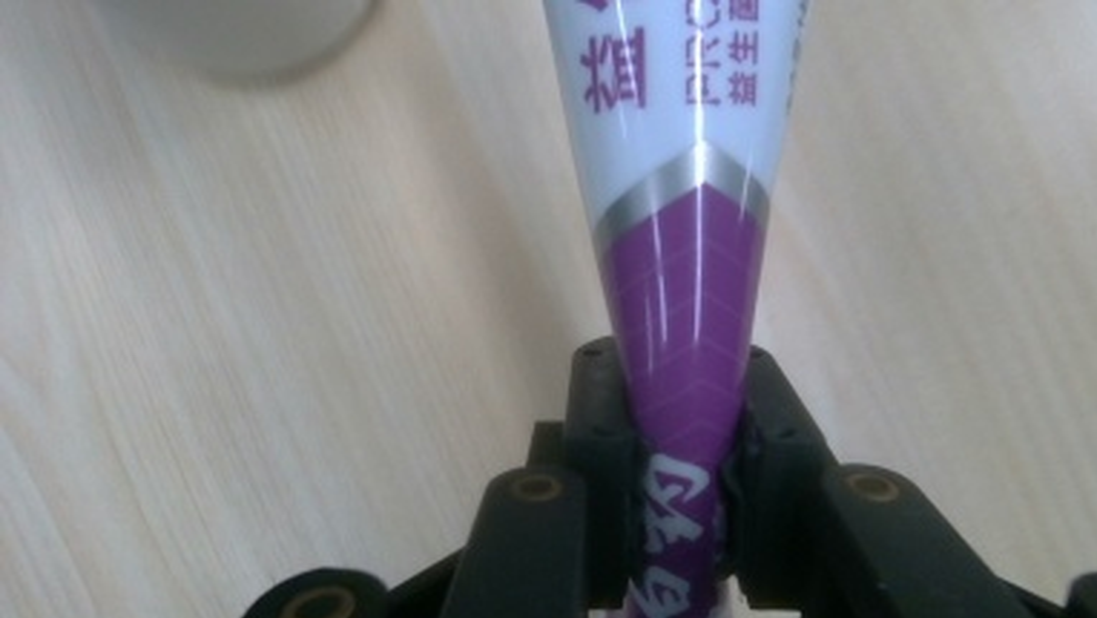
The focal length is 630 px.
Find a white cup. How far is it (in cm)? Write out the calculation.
Pixel: (239, 35)
Endpoints: (127, 37), (348, 37)
Size in pixels = 348 - 127 = 221 px
True size: about 5.5 cm
Distance = focal length * true size / size in pixels = 630 * 5.5 / 221 = 15.7 cm
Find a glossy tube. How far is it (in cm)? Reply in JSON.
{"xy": [673, 64], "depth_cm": 6.6}
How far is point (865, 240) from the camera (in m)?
0.167
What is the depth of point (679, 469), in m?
0.078
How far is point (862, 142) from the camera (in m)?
0.166
